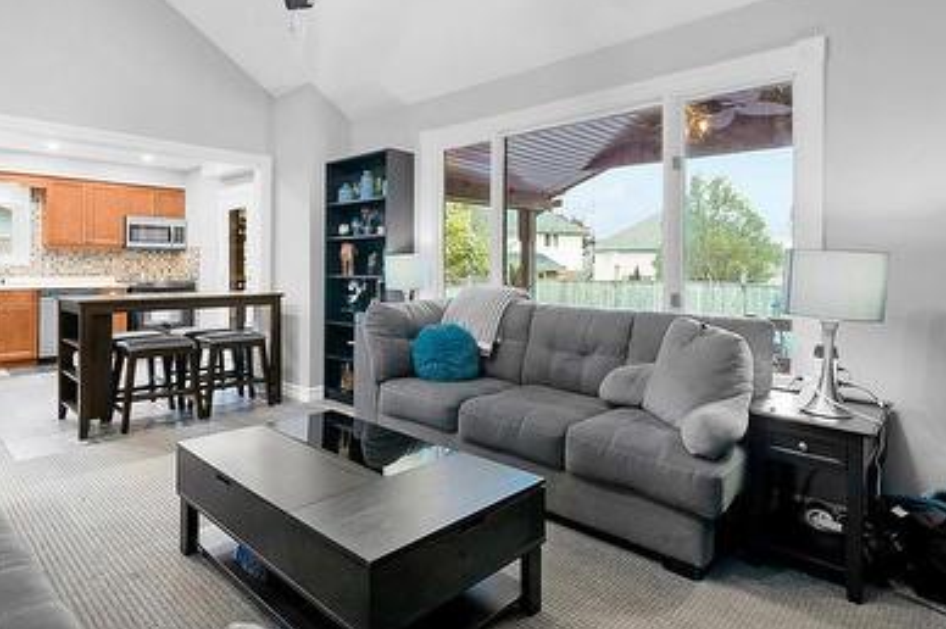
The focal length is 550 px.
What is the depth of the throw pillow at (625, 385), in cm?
265.4
